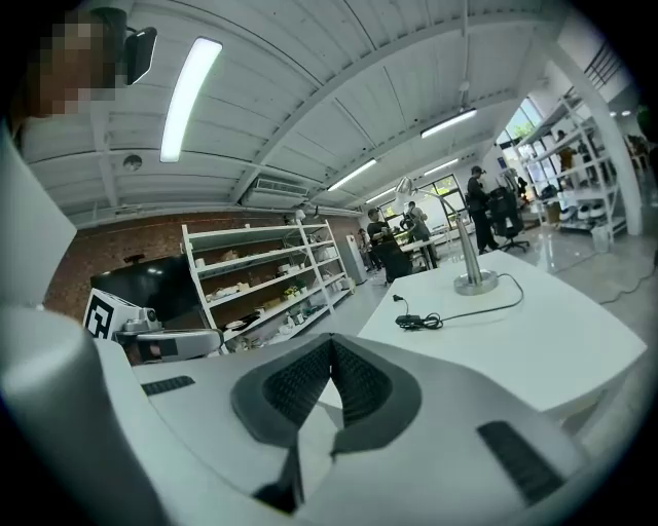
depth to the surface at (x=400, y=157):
338 cm
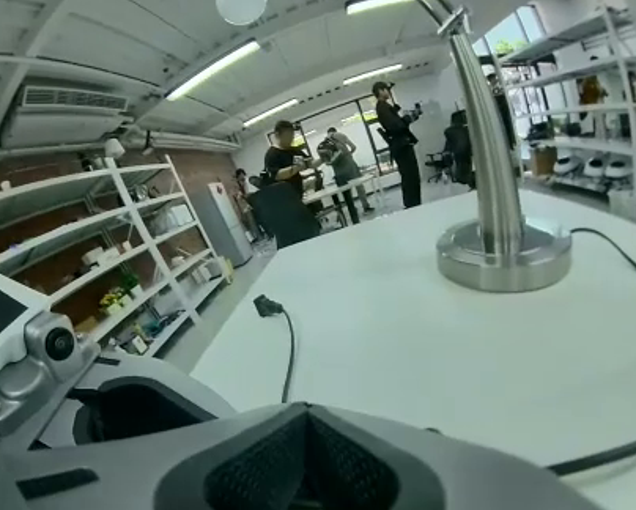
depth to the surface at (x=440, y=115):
485 cm
